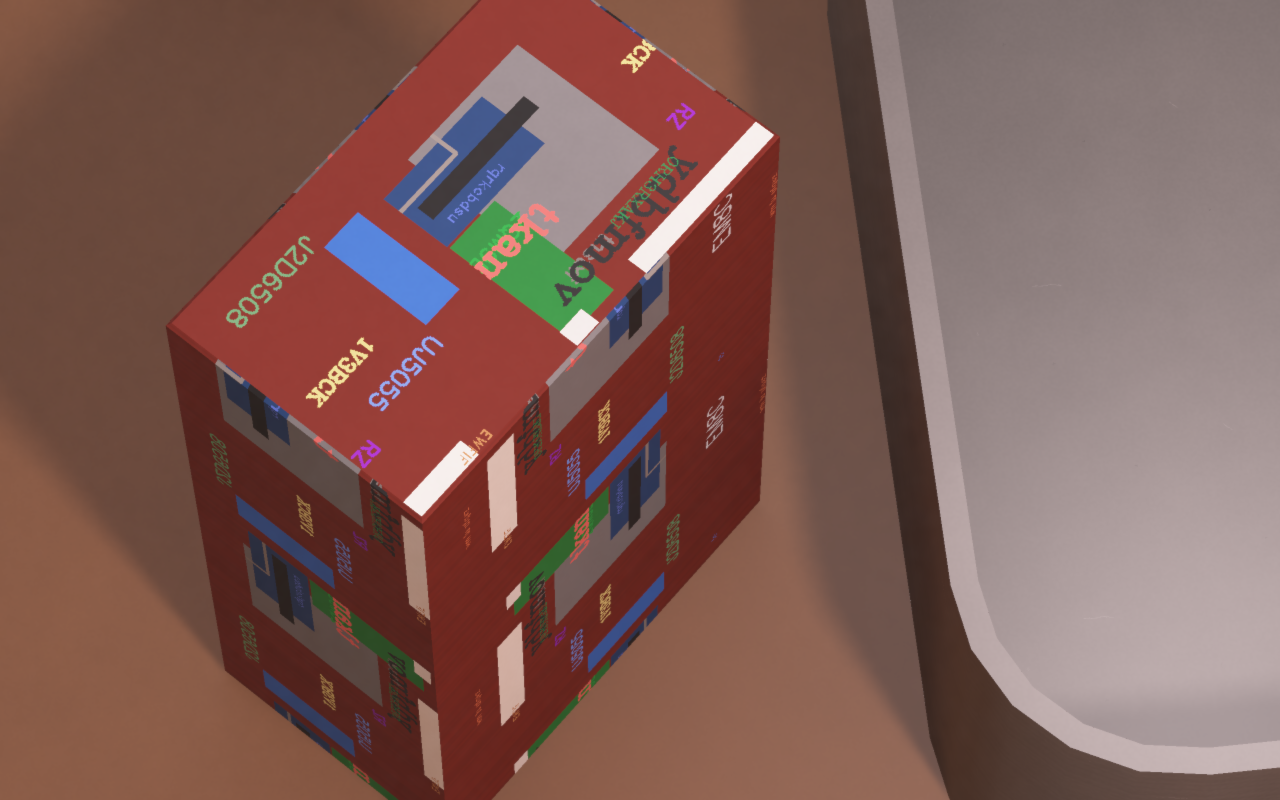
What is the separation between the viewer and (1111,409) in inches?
44.91

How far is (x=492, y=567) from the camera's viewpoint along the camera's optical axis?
1008 millimetres

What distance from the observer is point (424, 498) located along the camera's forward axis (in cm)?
95.9

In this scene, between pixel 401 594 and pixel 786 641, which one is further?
pixel 786 641

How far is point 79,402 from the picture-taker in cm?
114.4

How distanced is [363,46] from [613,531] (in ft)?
0.539

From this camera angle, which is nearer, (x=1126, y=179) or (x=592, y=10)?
(x=592, y=10)

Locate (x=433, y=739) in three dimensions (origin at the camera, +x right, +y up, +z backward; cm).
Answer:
(-3.9, -6.4, -105.3)

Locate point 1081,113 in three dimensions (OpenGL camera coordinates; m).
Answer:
(0.092, 0.060, -1.169)

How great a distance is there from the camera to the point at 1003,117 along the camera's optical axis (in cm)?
116.9

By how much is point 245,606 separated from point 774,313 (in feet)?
0.468

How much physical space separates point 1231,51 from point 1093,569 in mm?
123

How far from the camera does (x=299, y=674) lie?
1083 millimetres

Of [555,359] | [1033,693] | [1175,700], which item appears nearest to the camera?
[555,359]

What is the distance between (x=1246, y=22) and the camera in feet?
3.866

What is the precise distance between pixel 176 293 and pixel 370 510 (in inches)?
7.61

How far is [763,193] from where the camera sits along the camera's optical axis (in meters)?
1.002
